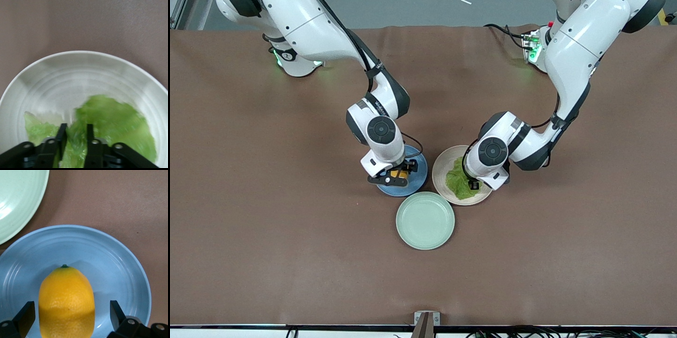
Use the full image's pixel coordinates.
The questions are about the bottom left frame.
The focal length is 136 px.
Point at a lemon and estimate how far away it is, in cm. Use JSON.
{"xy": [66, 303], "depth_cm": 12.1}
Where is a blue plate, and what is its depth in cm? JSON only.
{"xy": [119, 268], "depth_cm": 16.2}
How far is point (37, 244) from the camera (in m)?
0.15
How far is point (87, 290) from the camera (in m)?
0.13
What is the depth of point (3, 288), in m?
0.16
